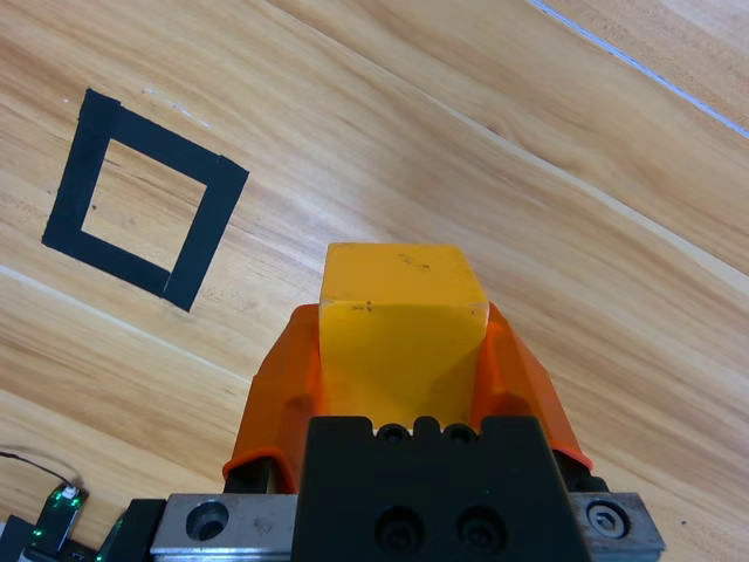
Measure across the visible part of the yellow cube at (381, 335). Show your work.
Physical span ≈ 4.3 cm
Opposite edges: (320, 335), (483, 335)
Span in pixels = 483 - 320 = 163 px
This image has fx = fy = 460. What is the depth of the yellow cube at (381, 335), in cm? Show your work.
Depth = focal length · physical span / span in pixels = 460 · 4.3 / 163 = 12.1 cm
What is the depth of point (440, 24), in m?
0.248
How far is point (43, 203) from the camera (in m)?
0.283
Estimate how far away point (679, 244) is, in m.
0.282
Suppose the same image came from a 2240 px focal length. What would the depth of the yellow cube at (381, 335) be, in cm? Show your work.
Depth = focal length · physical span / span in pixels = 2240 · 4.3 / 163 = 59.1 cm
